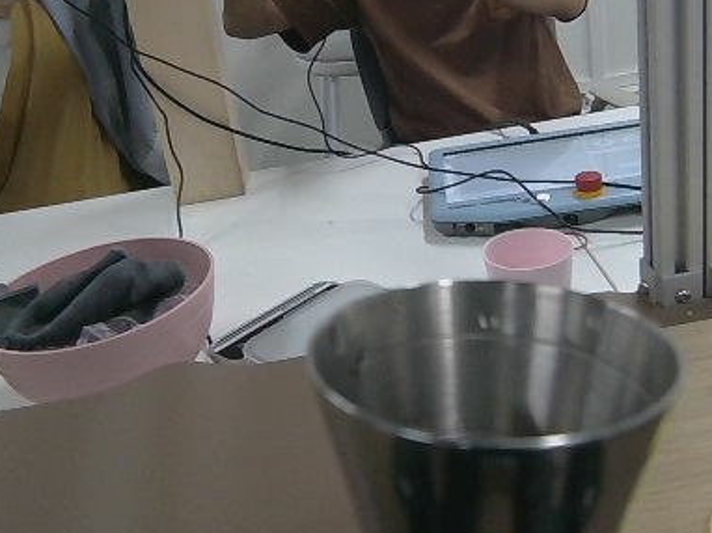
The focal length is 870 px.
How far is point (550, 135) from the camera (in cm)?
111.8
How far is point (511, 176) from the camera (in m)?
0.93
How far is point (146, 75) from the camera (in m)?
1.09
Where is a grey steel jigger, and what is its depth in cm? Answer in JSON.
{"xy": [575, 377], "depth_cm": 21.3}
